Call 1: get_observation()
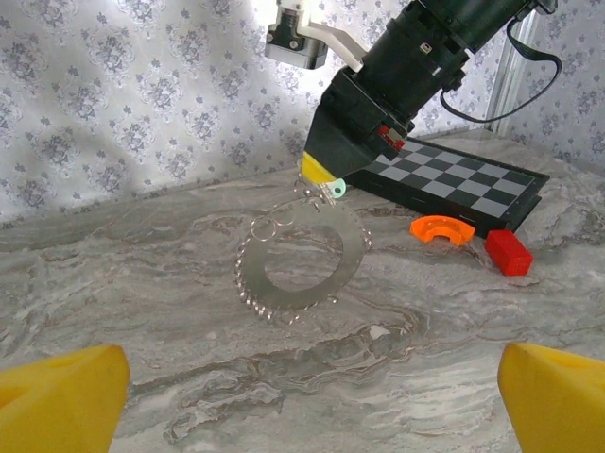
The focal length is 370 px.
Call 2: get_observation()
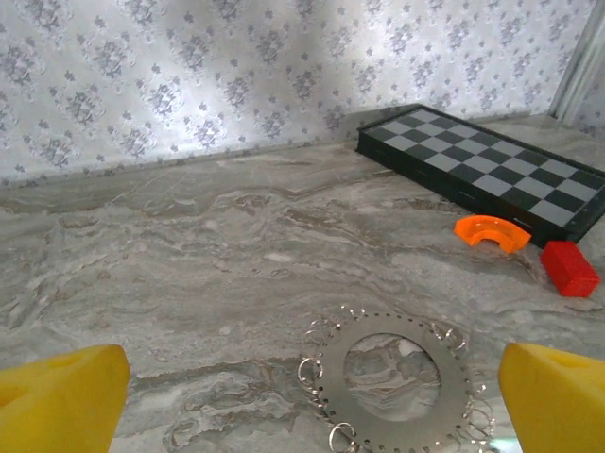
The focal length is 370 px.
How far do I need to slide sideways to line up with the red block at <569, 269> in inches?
11.1 inches right

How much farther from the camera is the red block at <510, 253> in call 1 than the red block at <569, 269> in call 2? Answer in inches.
2.5 inches

